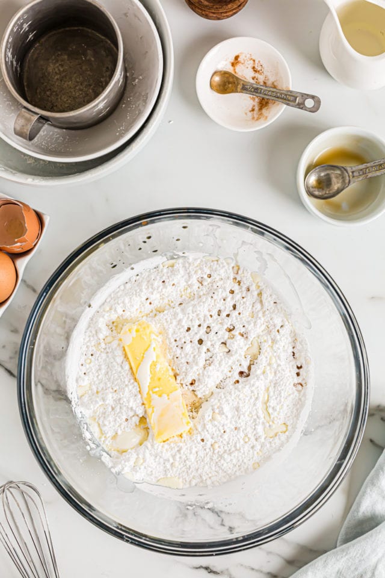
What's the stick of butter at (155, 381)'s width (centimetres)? 2.8 cm
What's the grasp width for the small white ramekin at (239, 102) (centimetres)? 7.5 cm
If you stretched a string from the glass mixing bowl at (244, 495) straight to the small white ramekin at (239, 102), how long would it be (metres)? 0.315 m
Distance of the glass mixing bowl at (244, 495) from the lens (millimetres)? 613 mm
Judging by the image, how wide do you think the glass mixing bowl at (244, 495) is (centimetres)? 27.2 cm
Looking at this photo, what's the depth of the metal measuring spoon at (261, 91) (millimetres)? 598 mm
